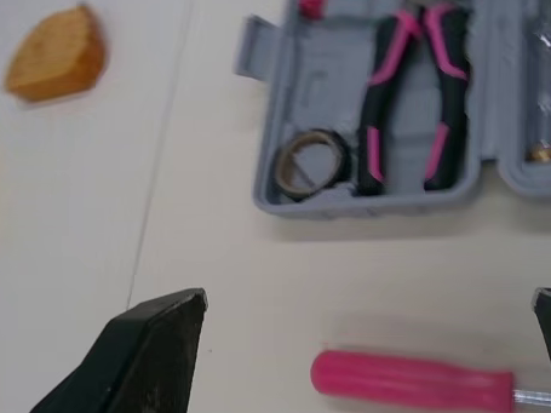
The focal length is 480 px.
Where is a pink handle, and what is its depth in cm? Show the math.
Pixel: (415, 383)
Endpoints: (311, 371), (512, 394)
Apparent size = sqrt((512 - 311)^2 + (394 - 371)^2) = 202 px
Real size ≈ 8.5 cm
Depth = focal length * real size / apparent size = 480 * 8.5 / 202 = 20.2 cm
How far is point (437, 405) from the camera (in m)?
0.19
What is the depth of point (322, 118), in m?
0.26
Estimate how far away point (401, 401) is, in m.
0.20
